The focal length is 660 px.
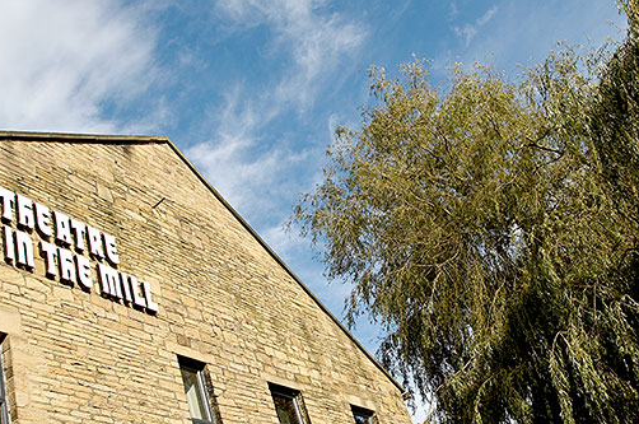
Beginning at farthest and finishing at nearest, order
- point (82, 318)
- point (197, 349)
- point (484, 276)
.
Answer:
point (484, 276), point (197, 349), point (82, 318)

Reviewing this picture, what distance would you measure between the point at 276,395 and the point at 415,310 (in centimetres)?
291

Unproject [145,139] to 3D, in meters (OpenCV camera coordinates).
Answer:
(-2.73, -1.13, 10.64)

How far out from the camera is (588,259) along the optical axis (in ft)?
27.4

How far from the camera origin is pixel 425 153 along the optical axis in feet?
40.1

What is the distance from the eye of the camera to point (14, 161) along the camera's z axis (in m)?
7.73

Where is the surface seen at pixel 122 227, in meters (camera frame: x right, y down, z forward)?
(-2.54, 0.21, 8.65)

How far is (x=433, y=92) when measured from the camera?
1326cm

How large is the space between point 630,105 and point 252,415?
20.8 ft

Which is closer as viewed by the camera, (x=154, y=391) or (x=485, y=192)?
(x=154, y=391)

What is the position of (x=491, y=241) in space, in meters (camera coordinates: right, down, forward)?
(2.79, 0.48, 10.44)

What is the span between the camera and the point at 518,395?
27.8 ft

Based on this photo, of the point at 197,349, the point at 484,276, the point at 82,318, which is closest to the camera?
the point at 82,318

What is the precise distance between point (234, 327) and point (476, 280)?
3.74 metres

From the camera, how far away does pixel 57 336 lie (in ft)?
21.8

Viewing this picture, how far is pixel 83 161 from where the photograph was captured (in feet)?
29.1

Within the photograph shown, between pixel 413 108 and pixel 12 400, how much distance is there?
9.33 meters

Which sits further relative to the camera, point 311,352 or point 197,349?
point 311,352

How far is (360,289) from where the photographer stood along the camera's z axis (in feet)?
40.1

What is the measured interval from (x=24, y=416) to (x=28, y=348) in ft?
2.42

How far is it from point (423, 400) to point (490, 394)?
2076mm

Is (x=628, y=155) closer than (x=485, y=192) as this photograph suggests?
Yes

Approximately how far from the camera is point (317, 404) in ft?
33.3
